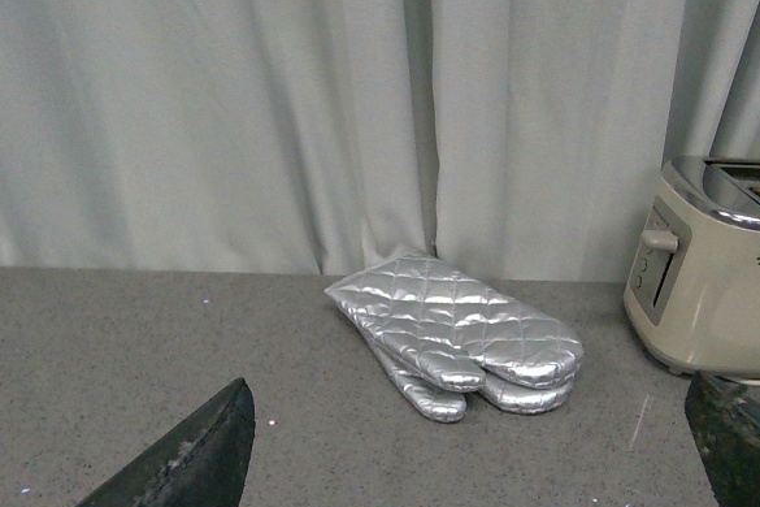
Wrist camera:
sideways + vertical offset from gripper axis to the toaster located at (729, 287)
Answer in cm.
The gripper should go 27.1 centimeters to the right and 15.7 centimeters down.
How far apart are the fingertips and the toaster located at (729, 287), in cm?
I'd put it at 44.9 centimeters.
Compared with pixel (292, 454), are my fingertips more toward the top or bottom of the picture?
The fingertips are closer to the top edge than pixel (292, 454).
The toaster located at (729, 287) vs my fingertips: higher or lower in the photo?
The toaster located at (729, 287) is higher in the photo.
